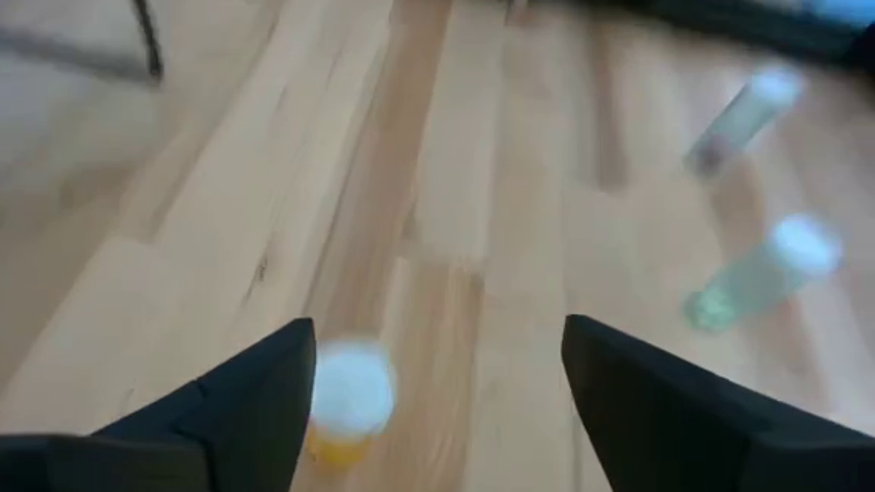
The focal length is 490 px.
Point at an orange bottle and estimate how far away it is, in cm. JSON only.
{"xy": [345, 406], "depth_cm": 13.6}
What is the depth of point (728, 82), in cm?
39.1
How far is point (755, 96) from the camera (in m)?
0.283
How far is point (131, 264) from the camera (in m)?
0.218
